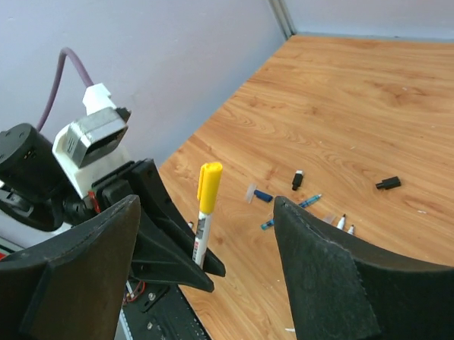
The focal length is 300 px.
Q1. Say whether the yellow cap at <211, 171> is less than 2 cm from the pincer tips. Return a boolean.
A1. false

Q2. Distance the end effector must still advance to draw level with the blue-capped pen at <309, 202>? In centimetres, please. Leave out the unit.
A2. 20.1

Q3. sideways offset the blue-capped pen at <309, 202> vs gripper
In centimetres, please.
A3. 18.4 right

